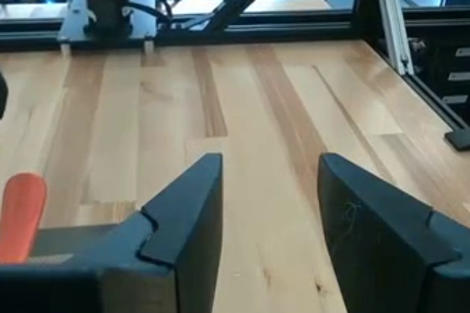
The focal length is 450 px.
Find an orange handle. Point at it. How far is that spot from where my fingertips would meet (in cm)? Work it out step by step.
Where the fingertips would meet: pixel (274, 177), depth ≈ 11.0 cm
Orange handle: pixel (25, 186), depth ≈ 21.1 cm
Ahead = object depth - fingertip depth = 21.1 - 11.0 = 10.1 cm
Right of the fingertips ≈ -10.7 cm
Down from the fingertips ≈ 2.2 cm
Distance = √(ahead² + right² + down²) = √(10.1² + (-10.7)² + 2.2²) = 14.9 cm
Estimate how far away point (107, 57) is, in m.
0.58
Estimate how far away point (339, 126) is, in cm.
46.2
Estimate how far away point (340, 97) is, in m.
0.51
